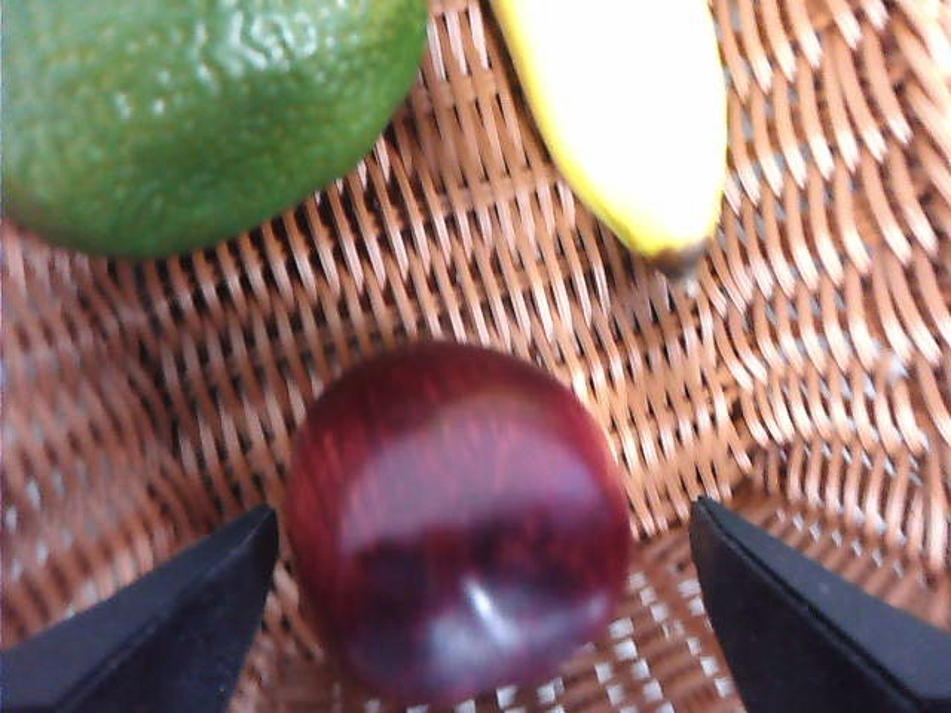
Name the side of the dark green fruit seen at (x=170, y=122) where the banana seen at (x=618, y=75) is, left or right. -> right
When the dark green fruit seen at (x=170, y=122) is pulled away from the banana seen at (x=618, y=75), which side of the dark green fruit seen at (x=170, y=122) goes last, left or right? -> right
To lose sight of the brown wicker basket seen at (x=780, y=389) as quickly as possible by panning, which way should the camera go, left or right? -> left
